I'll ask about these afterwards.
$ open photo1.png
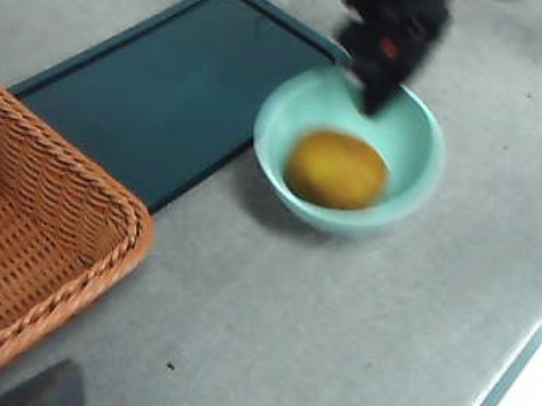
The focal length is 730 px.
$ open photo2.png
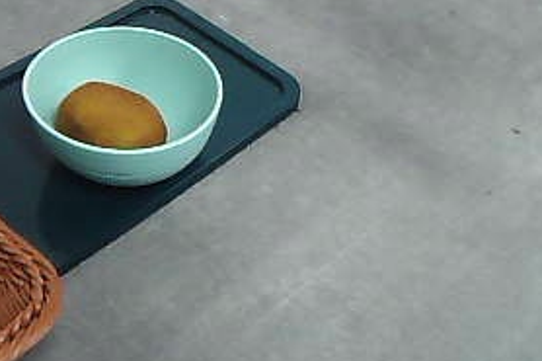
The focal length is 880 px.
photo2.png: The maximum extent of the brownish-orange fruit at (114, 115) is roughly 66 mm.
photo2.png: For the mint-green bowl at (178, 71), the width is 118 mm.
